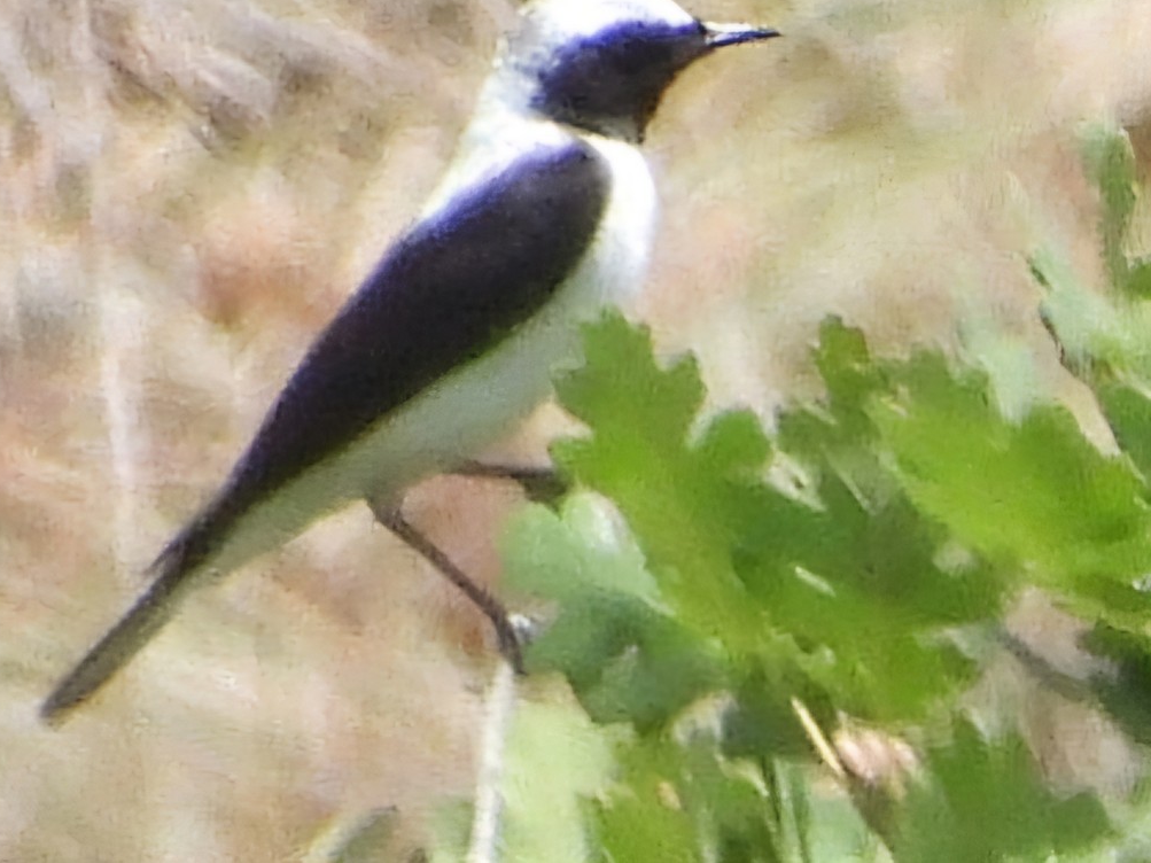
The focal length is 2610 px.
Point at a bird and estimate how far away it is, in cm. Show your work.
Pixel: (458, 301)
Endpoints: (62, 718), (678, 8)
Size in the image = √((678 − 62)² + (718 − 8)²) = 940 px
Actual size ≈ 13.3 cm
Depth = focal length × actual size ÷ size in the image = 2610 × 13.3 ÷ 940 = 36.9 cm
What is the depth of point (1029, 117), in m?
0.486
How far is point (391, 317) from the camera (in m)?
0.363
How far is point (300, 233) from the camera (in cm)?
49.4
